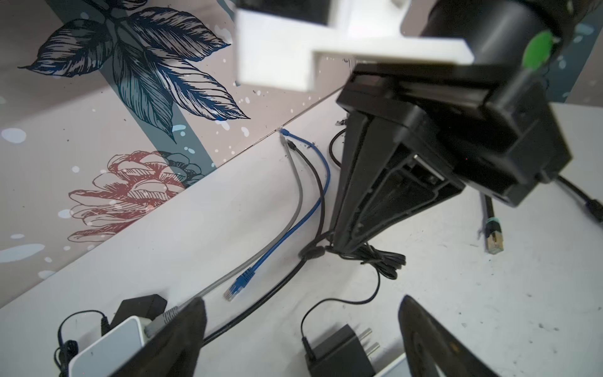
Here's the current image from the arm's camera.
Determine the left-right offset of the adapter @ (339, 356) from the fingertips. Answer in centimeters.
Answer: right by 3 cm
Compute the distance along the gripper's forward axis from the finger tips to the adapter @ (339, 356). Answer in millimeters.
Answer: 38 mm
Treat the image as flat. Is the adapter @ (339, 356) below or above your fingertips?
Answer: below
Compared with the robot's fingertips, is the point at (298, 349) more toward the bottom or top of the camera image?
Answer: bottom
